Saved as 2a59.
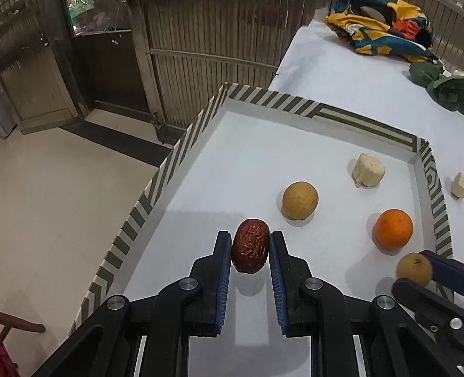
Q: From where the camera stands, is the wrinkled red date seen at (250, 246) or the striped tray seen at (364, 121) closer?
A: the wrinkled red date
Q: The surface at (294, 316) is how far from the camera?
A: approximately 67 millimeters
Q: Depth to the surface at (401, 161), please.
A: approximately 210 millimeters
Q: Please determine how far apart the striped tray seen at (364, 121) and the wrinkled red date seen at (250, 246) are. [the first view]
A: approximately 175 millimeters
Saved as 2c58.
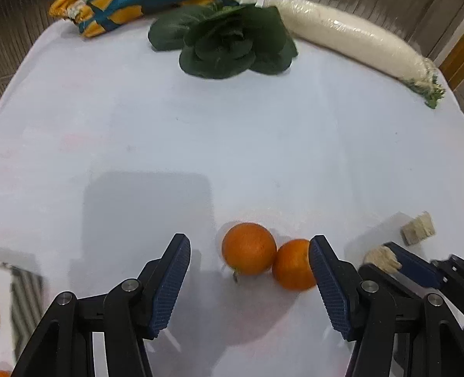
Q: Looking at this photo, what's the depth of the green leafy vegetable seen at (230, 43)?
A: approximately 230 millimeters
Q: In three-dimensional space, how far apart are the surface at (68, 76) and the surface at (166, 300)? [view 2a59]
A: approximately 1799 millimeters
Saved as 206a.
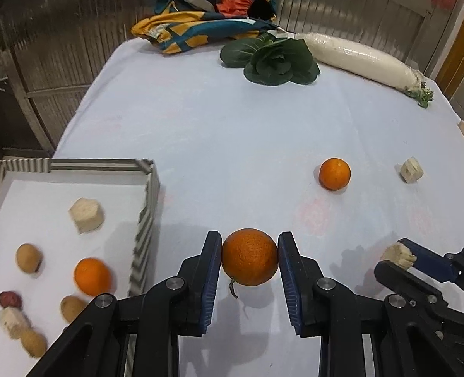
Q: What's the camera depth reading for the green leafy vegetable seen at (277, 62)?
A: approximately 357 millimeters
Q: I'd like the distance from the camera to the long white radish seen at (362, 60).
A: approximately 376 millimeters
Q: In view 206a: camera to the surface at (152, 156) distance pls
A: approximately 250 millimeters
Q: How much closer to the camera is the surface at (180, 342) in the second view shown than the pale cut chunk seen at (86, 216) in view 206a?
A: 59 millimeters
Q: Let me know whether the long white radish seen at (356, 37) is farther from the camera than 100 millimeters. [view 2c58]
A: yes
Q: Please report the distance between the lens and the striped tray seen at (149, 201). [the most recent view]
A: approximately 191 millimeters
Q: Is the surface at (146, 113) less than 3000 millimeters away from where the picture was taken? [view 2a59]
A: yes
